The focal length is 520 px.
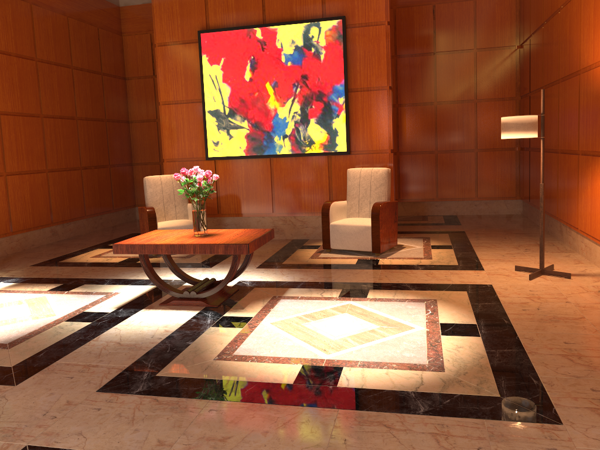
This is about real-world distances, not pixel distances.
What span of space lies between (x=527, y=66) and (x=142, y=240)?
20.2 ft

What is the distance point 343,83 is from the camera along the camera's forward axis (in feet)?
21.8

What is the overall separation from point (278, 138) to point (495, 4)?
427 centimetres

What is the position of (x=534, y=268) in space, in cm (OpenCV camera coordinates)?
(215, 59, 477)

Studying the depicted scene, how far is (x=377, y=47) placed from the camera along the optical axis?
21.5 ft

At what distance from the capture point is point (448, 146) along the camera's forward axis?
28.2 feet

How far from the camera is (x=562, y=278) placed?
180 inches

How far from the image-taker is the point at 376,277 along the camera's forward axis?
192 inches

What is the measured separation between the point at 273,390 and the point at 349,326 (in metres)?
1.04

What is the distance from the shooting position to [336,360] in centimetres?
304

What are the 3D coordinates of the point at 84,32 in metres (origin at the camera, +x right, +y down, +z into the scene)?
(-3.55, -2.83, 8.55)

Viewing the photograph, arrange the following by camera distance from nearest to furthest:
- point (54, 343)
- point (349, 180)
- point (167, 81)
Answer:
point (54, 343)
point (349, 180)
point (167, 81)

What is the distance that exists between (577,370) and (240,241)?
243 cm

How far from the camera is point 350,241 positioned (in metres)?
5.92

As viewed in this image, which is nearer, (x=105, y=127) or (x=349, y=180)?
(x=349, y=180)

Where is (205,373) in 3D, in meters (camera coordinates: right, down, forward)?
(-0.53, 0.96, 2.94)

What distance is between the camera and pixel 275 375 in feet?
9.44

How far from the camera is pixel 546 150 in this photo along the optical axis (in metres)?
6.66

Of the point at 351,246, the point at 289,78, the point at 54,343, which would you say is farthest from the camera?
the point at 289,78

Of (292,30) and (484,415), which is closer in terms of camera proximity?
(484,415)

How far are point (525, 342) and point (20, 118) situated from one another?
6870 millimetres

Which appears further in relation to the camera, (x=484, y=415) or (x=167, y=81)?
(x=167, y=81)

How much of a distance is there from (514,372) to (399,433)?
35.1 inches
